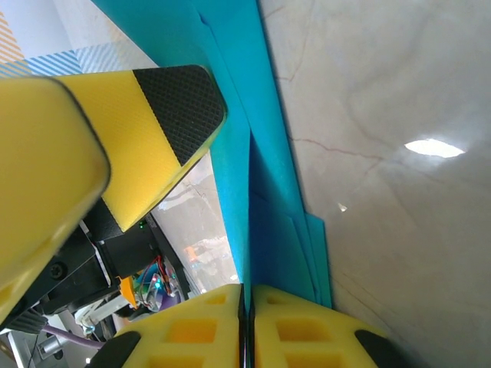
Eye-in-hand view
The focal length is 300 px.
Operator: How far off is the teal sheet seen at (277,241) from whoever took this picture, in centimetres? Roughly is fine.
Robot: Roughly 8 cm
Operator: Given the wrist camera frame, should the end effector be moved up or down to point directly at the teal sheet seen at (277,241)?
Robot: Up
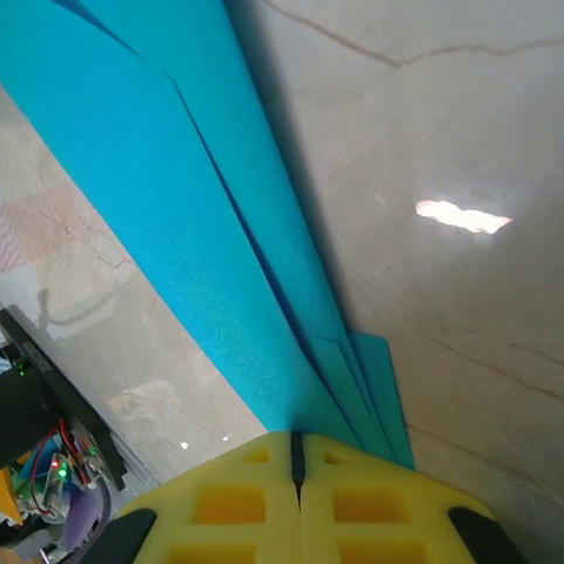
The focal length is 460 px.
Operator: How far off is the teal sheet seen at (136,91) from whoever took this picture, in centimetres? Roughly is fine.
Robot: Roughly 7 cm
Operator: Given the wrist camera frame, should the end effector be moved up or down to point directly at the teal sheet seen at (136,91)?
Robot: Up
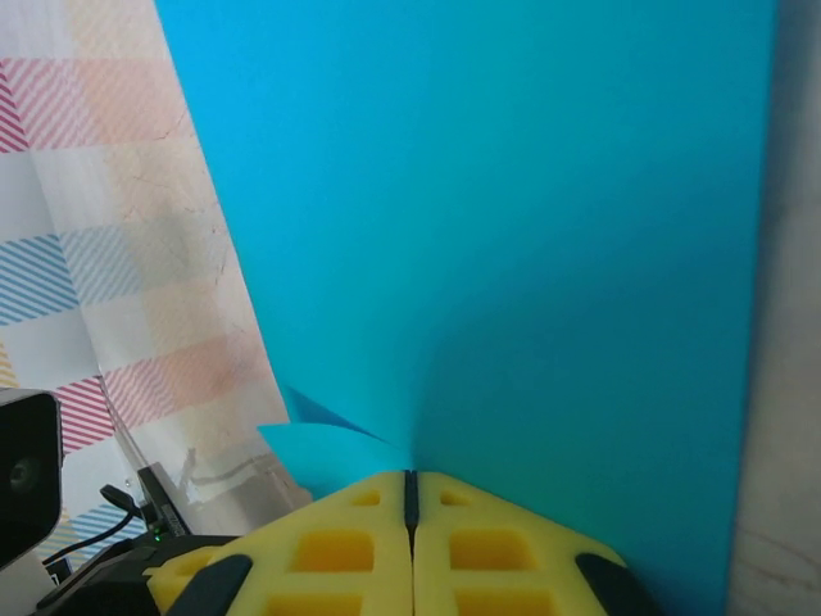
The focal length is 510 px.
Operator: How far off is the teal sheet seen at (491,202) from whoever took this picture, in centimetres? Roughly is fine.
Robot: Roughly 6 cm
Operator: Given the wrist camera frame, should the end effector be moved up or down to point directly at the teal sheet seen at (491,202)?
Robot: Up
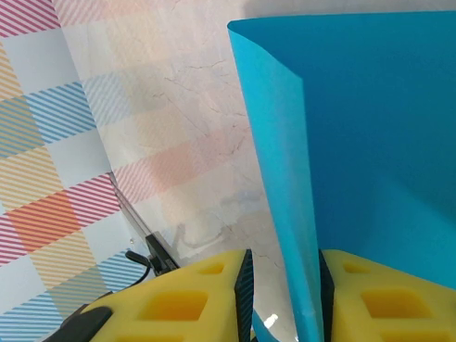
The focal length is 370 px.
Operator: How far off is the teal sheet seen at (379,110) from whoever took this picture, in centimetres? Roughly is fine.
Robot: Roughly 10 cm
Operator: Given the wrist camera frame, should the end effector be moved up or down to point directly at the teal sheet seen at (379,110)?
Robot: Up
